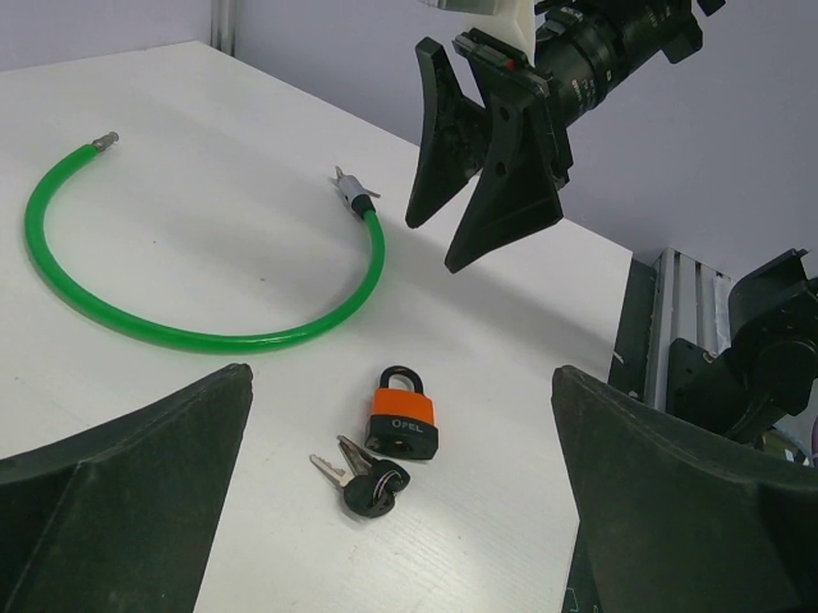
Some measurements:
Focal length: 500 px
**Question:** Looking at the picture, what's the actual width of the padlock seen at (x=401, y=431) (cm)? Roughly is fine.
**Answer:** Somewhere near 4 cm.

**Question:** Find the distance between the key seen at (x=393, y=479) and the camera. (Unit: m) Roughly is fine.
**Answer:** About 0.29 m.

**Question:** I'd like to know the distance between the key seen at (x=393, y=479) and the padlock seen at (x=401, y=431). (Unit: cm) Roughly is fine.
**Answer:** About 3 cm apart.

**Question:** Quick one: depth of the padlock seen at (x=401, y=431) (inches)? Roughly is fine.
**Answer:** Roughly 12 in.

